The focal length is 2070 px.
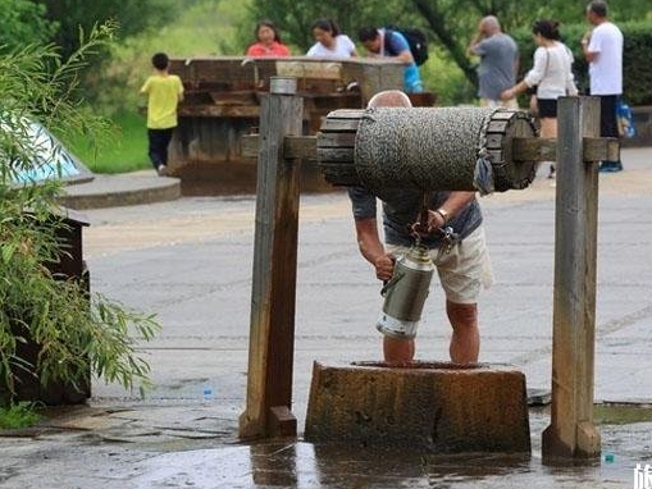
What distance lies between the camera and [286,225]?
8369mm

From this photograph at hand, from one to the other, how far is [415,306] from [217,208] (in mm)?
12111

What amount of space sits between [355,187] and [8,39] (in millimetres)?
16815

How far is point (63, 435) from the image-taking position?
8.55 meters

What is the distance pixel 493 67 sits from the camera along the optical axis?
23607 mm

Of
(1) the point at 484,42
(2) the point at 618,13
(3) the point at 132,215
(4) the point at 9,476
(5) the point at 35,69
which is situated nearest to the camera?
(4) the point at 9,476

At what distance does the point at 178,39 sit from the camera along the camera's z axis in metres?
48.4

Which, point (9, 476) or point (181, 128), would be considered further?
point (181, 128)

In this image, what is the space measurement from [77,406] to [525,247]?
702cm

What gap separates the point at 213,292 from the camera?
13874 millimetres

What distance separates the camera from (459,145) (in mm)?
7781

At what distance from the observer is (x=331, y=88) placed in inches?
847

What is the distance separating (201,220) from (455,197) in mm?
10469

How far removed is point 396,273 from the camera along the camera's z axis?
27.2ft

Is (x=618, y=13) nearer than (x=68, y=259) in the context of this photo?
No

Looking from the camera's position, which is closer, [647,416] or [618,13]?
[647,416]

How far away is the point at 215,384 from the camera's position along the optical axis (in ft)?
33.4

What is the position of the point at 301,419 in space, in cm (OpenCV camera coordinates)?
(-10, 74, 881)

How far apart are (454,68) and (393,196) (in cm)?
2614

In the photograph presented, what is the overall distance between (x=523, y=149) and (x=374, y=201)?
1149mm

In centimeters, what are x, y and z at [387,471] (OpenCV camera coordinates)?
(22, 82, 746)

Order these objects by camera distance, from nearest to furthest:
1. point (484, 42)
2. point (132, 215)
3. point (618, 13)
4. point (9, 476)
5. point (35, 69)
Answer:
point (9, 476) → point (35, 69) → point (132, 215) → point (484, 42) → point (618, 13)

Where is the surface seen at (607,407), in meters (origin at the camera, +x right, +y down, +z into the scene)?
(1.23, 0.71, 9.00)
